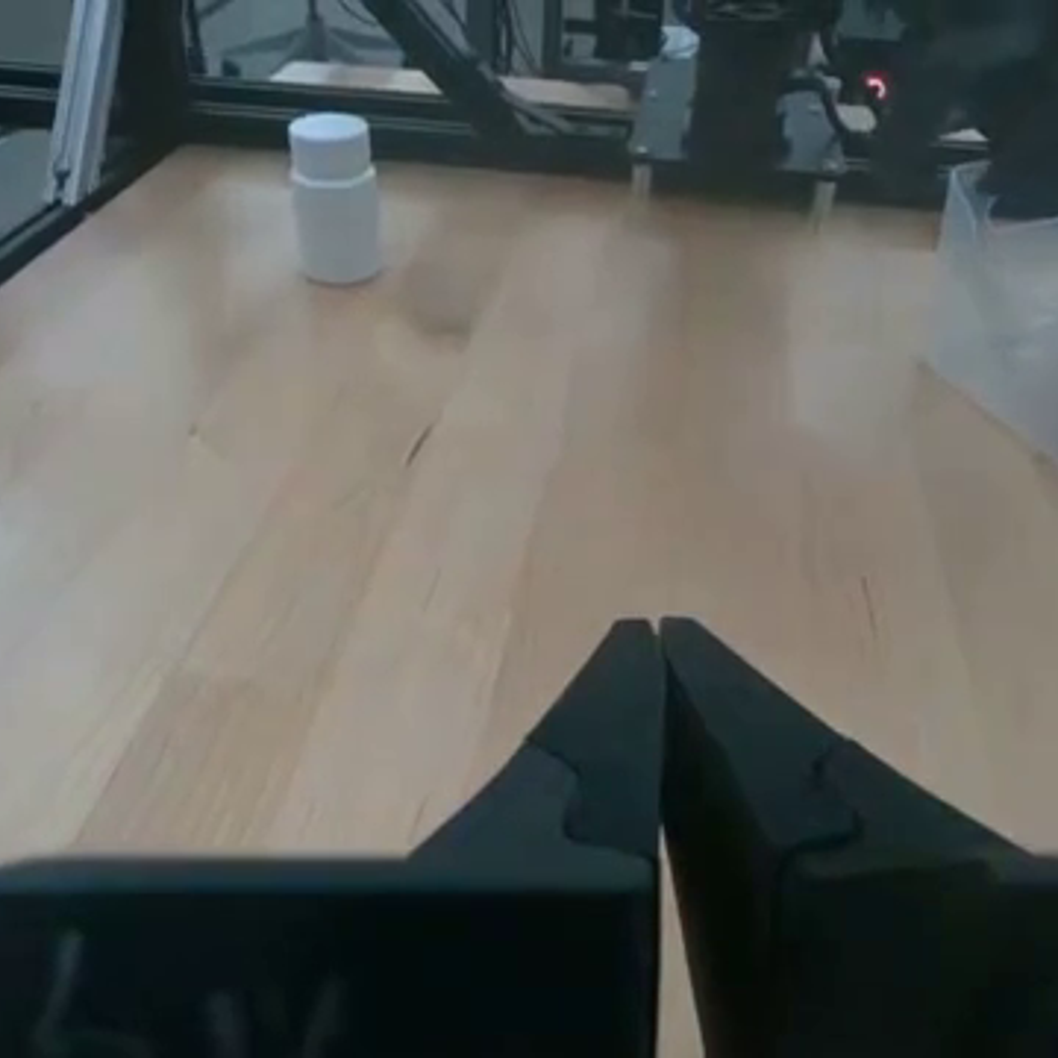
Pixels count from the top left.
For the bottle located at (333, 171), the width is 3.8 cm.
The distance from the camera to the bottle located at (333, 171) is 43.2 cm.
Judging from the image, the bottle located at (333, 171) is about 7.6 cm long.
